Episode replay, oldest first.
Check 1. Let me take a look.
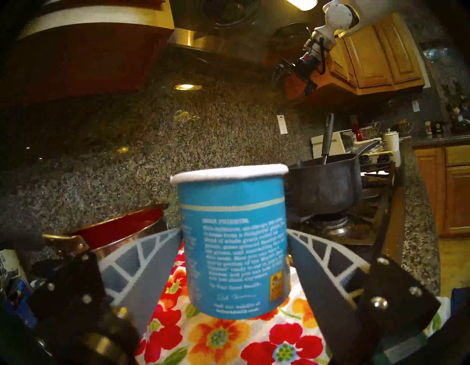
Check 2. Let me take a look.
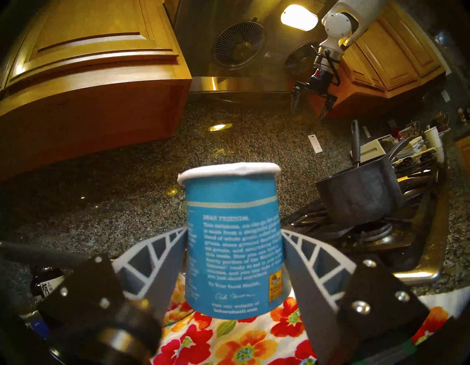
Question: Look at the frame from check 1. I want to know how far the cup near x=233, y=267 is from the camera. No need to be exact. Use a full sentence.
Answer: The z-distance from the camera to the cup near x=233, y=267 is 9 centimetres.

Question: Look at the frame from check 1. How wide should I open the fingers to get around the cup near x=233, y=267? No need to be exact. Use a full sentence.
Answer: The cup near x=233, y=267 is roughly 6 centimetres across.

